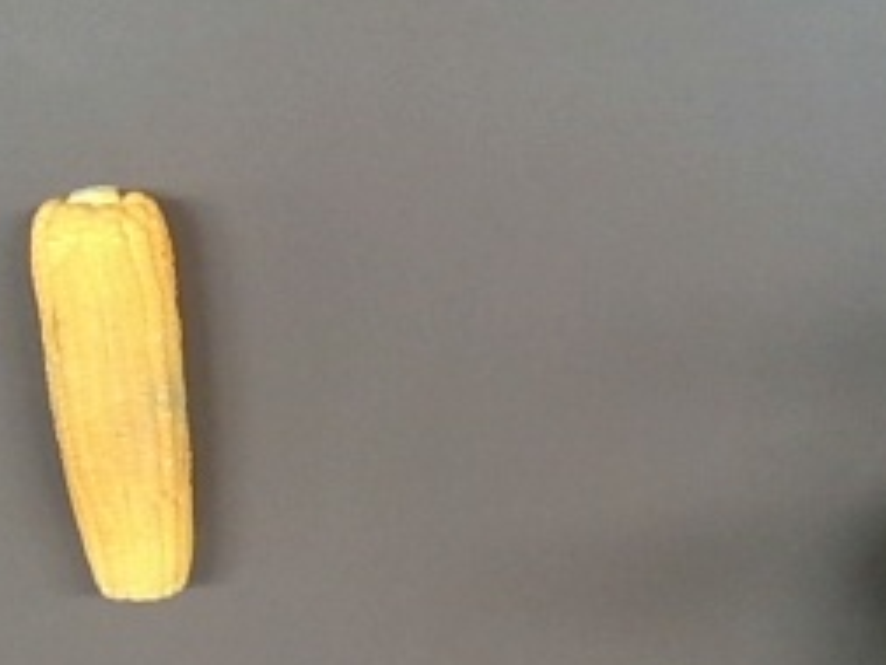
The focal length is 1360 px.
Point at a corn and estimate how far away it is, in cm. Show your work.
Pixel: (113, 442)
Opposite edges: (95, 186), (139, 600)
Size in the image = √((139 - 95)² + (600 - 186)²) = 416 px
True size ≈ 15.6 cm
Depth = focal length × true size / size in the image = 1360 × 15.6 / 416 = 51.0 cm
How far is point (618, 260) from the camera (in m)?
0.521
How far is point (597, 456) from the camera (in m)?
0.541
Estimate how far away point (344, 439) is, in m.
0.537
